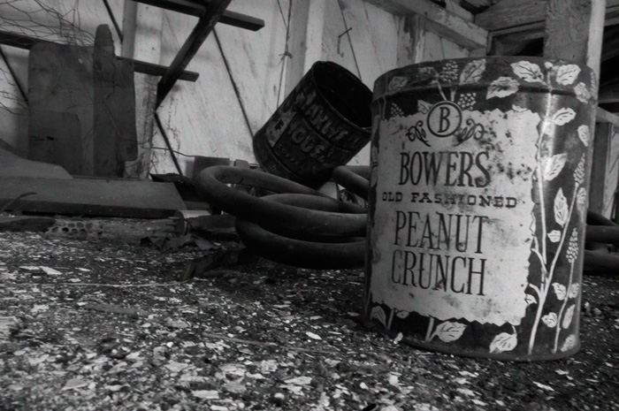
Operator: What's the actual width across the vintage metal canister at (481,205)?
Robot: 128 mm
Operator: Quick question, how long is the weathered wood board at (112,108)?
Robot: 232 mm
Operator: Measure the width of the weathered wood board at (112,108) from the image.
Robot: 61 mm
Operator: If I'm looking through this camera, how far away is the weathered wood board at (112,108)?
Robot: 1167 mm
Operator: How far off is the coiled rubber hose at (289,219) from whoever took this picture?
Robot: 602 mm
